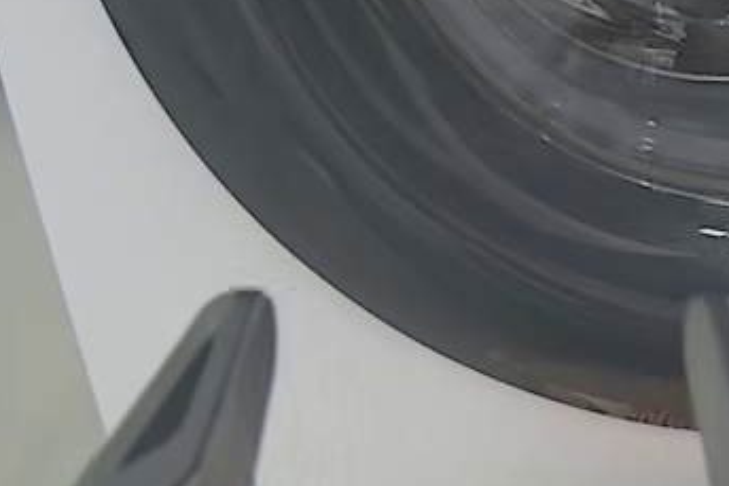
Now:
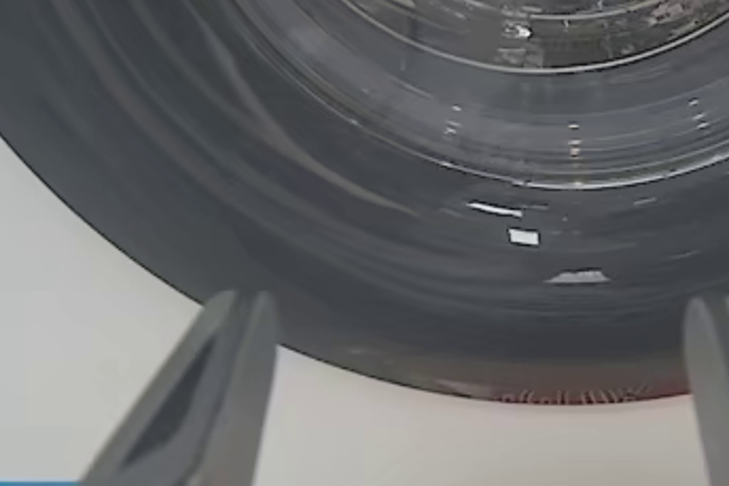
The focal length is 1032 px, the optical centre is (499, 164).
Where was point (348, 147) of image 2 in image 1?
[511, 147]
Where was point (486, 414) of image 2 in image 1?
[627, 430]
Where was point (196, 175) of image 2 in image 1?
[356, 167]
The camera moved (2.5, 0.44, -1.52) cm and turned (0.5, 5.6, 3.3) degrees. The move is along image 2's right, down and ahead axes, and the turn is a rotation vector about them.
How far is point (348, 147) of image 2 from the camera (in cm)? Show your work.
Same point in image 1: (511, 147)
Lens distortion: small
With the camera's turn undone = (511, 147) rotated by (-0.5, -5.6, -3.3) degrees = (409, 158)
Shift in x = 409 - 348 = 61 px
Pixels from centre = 409 - 499 = -90 px
Depth = (focal length * move right - pixels from centre * move ahead) / shift = (1032 * 2.5 - (-90) * (-1.52)) / 61 = (2580 - 136.8) / 61 = 2443.2 / 61 = 40.1 cm
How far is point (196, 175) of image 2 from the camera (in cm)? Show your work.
Same point in image 1: (356, 167)
Lens distortion: small
With the camera's turn undone = (356, 167) rotated by (-0.5, -5.6, -3.3) degrees = (252, 187)
Shift in x = 252 - 196 = 56 px
Pixels from centre = 252 - 499 = -247 px
Depth = (focal length * move right - pixels from centre * move ahead) / shift = (1032 * 2.5 - (-247) * (-1.52)) / 56 = (2580 - 375.44) / 56 = 2204.56 / 56 = 39.4 cm
